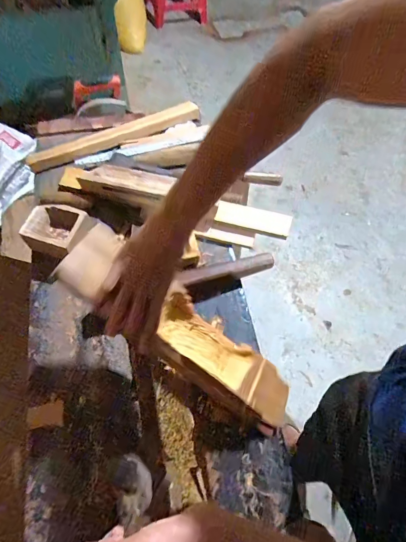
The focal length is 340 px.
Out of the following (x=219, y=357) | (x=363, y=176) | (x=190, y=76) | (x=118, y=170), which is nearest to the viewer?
(x=219, y=357)

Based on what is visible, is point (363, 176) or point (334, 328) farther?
point (363, 176)

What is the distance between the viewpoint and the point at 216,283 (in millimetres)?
648

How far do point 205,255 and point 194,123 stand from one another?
0.34 metres

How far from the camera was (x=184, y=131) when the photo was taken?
0.79 meters

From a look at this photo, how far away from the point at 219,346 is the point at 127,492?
0.25 m

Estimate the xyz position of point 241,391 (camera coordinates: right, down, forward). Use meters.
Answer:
(0.057, 0.177, 0.504)

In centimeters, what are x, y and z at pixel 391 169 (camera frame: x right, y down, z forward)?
(86.5, -46.3, 157.6)

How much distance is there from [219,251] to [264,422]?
0.33 m

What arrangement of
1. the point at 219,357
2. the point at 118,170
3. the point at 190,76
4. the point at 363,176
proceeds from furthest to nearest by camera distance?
the point at 190,76 > the point at 363,176 > the point at 118,170 > the point at 219,357

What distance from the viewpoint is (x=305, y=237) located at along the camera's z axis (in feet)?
4.86

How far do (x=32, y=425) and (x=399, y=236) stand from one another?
5.101 ft

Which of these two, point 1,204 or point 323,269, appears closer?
point 1,204

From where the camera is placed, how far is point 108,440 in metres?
0.54

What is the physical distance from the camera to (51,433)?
526mm

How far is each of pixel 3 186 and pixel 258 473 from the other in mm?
1215

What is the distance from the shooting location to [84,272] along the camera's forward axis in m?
0.44

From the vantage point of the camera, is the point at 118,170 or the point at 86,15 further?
the point at 86,15

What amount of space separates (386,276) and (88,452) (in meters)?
1.32

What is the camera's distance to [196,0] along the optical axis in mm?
2127

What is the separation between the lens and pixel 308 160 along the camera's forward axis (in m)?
1.51

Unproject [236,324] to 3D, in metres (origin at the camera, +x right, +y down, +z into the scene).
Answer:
(0.062, 0.098, 0.631)

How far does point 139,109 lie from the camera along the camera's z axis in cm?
186.0
